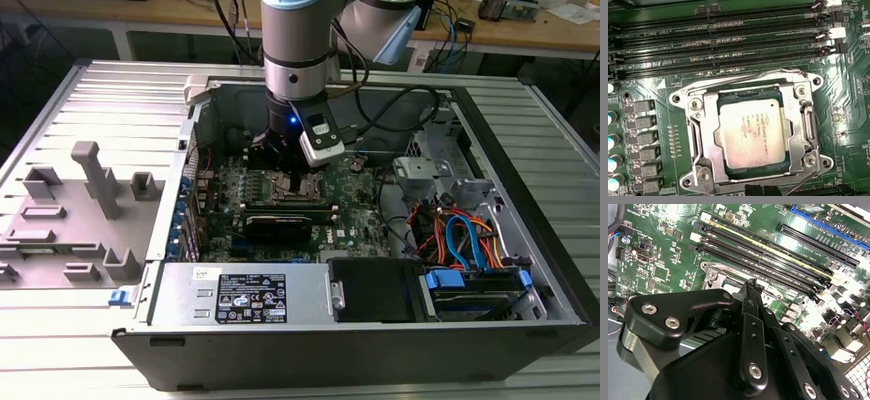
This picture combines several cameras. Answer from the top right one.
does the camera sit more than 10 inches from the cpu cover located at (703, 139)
No
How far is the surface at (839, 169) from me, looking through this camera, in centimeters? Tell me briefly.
In camera coordinates, the surface at (839, 169) has a depth of 20 centimeters.
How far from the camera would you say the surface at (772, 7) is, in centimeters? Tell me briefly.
The surface at (772, 7) lies at roughly 19 centimeters from the camera.
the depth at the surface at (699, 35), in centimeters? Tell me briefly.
The camera is separated from the surface at (699, 35) by 19 centimeters.
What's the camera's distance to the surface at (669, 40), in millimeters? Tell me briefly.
In camera coordinates, the surface at (669, 40) has a depth of 189 millimeters.
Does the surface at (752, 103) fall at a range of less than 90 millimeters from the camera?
No
